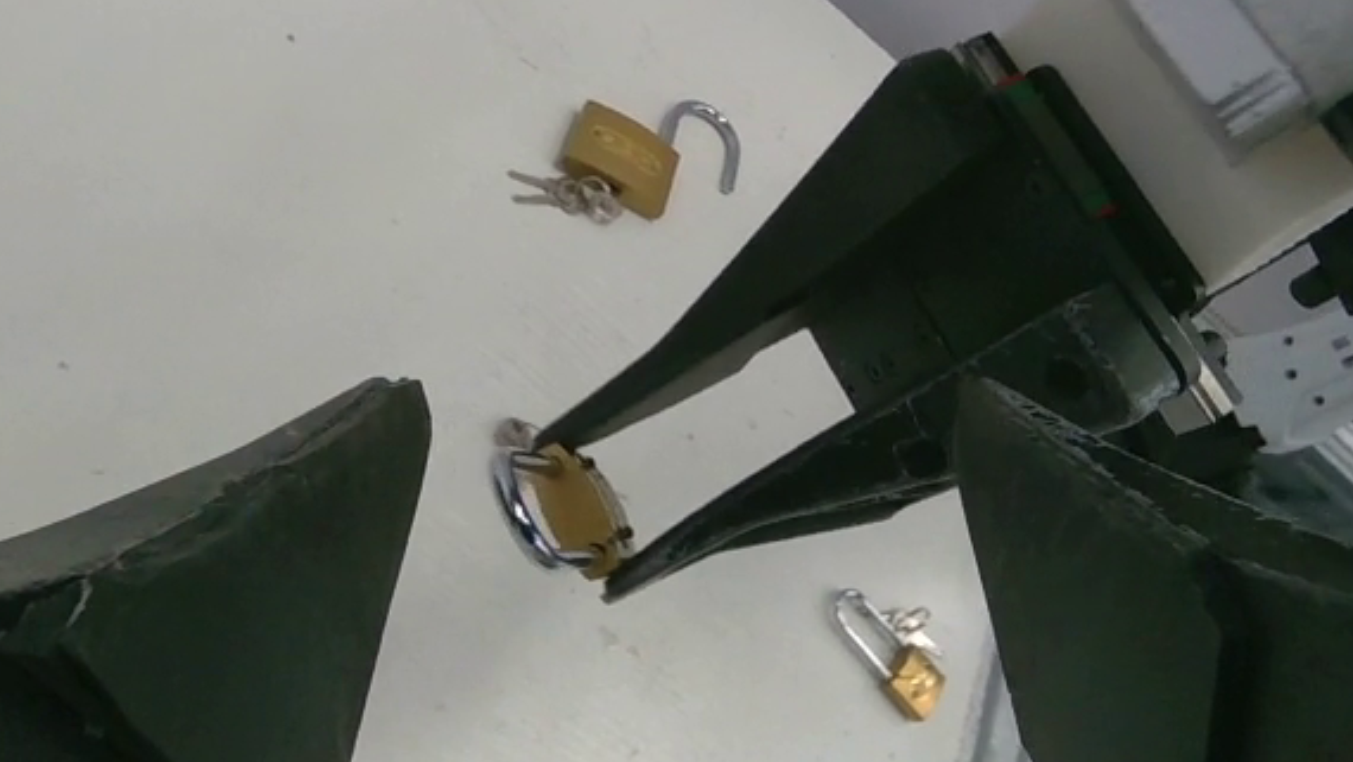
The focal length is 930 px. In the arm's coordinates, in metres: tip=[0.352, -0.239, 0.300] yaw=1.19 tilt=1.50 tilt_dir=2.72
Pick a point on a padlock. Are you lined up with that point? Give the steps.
Padlock: at (912, 680)
Where the gripper would land, going straight down: (333, 701)
Error right in the picture ≈ 0.284 m
Error up in the picture ≈ 0.041 m
Picture right, in the arm's axes = (cos(yaw), sin(yaw)) = (cos(1.19), sin(1.19)) = (0.372, 0.928)
Picture up, in the arm's axes = (-sin(yaw), cos(yaw)) = (-0.928, 0.372)
Move = error right × picture right + error up × picture up = 0.284 × (0.372, 0.928) + 0.041 × (-0.928, 0.372) = (0.068, 0.279) m
Goal = tip + move = (0.352, -0.239) + (0.068, 0.279) = (0.420, 0.040) m
Distance to move = √(0.068² + 0.279²) = 0.287 m
Lined up (within 0.02 m)? 0.287 ≥ 0.02, so no
